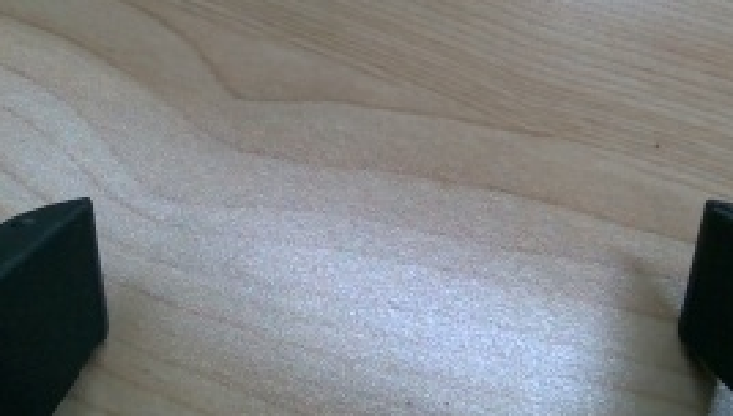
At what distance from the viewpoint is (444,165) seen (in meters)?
0.14

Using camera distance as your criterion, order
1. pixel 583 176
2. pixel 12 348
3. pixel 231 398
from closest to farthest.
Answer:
pixel 12 348 → pixel 231 398 → pixel 583 176

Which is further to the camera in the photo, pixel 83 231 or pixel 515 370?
pixel 515 370

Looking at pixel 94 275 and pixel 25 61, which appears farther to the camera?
pixel 25 61

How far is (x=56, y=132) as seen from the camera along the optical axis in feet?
0.47

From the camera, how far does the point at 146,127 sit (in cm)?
14.5

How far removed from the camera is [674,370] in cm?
12.7

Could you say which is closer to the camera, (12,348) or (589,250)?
(12,348)

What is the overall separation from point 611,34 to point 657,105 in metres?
0.03

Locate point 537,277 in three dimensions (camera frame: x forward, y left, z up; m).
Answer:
(0.134, -0.038, -0.015)

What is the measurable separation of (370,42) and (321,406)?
9.3cm

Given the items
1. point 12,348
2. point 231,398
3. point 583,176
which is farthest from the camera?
point 583,176

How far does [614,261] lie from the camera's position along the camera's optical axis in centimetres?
13.7

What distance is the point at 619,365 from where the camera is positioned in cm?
12.7

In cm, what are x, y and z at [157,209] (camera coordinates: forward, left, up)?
(13.6, 4.9, 0.0)

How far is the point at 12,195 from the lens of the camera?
0.447 feet

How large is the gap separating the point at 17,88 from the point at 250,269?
8.0 cm

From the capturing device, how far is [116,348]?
0.12 m

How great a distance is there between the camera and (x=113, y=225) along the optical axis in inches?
5.29

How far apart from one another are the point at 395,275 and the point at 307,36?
0.07 meters

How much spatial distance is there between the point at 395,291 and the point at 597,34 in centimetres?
9.3

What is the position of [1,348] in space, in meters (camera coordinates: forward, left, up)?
(0.069, 0.043, -0.017)
